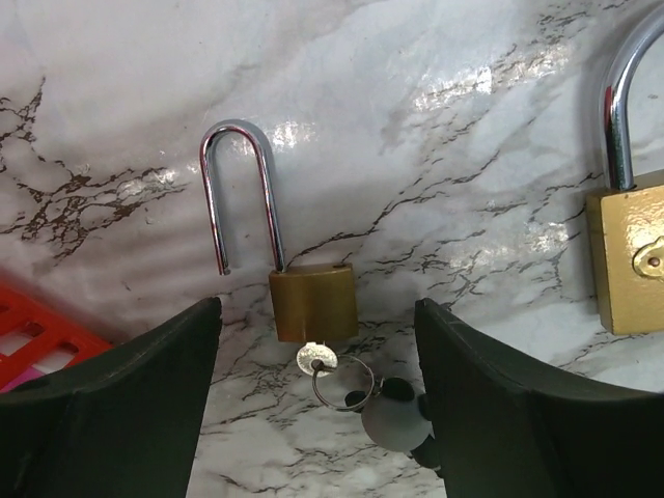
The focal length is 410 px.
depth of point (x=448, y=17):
124 mm.
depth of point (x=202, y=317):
132 mm.
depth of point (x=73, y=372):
81 mm.
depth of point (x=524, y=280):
148 mm.
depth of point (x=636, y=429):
46 mm.
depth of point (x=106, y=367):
83 mm.
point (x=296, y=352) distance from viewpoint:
163 mm.
